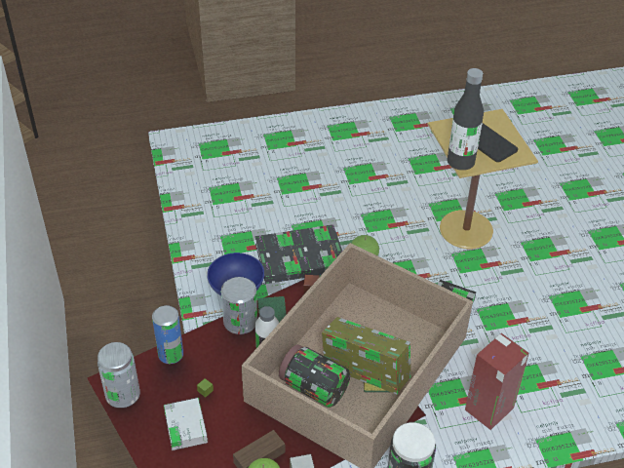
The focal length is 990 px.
Comparing how far the bottle near (466, 124) and the spot at pixel (292, 165) are from the camera, the farther is the spot at pixel (292, 165).
Comparing how far the jar near (411, 447) and the spot at pixel (615, 0) are from the camera, the farther is the spot at pixel (615, 0).
The vector from the can near (239, 305) to the jar near (411, 447) has a length of 0.5 metres.
The box near (495, 380) has a depth from the camera of 1.9 metres.
In camera coordinates, the can near (239, 305) has a depth of 2.1 metres.
The distance between the lens and the spot at pixel (456, 220) is 2.4 metres.
